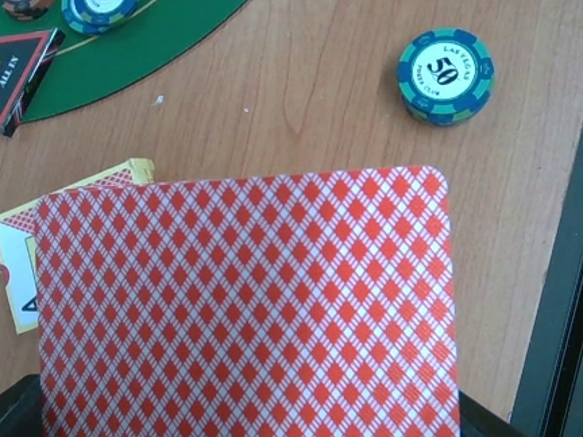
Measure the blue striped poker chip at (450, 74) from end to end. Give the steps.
Actual size ≈ 4.0 cm
Opposite edges: (400, 91), (491, 61)
Apparent size = √((491 − 400)² + (91 − 61)²) = 96 px
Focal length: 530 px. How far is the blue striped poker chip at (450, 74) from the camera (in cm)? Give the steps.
Depth = focal length × actual size ÷ apparent size = 530 × 4.0 ÷ 96 = 22.1 cm
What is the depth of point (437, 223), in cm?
7.4
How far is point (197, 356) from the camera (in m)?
0.077
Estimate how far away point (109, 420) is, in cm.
7.9
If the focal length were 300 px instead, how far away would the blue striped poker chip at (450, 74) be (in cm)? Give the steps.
Depth = focal length × actual size ÷ apparent size = 300 × 4.0 ÷ 96 = 12.5 cm
